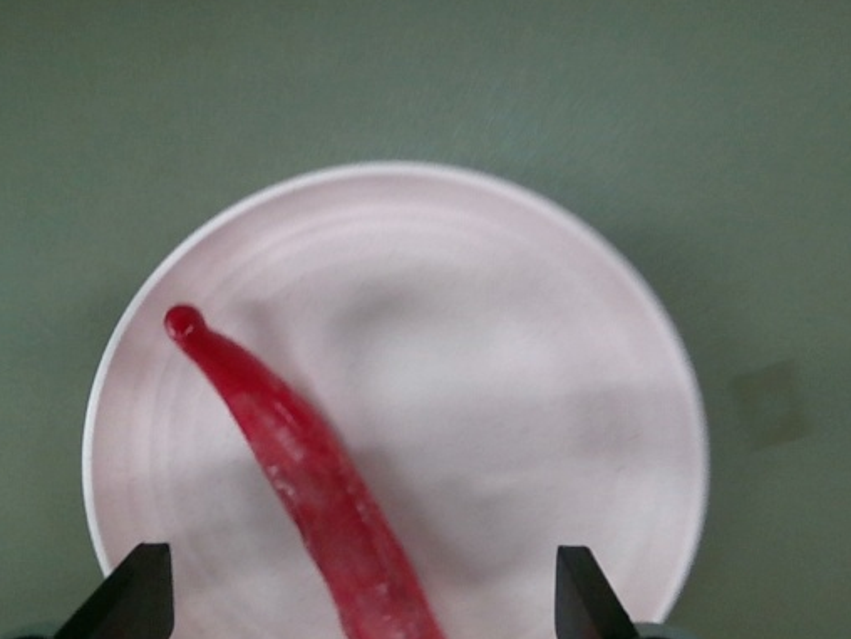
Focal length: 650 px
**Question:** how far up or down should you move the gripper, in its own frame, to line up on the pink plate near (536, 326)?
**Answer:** 5.3 centimeters up

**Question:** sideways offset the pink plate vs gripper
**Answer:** 5.4 centimeters to the right

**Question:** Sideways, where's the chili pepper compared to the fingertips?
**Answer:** 1.7 centimeters to the left

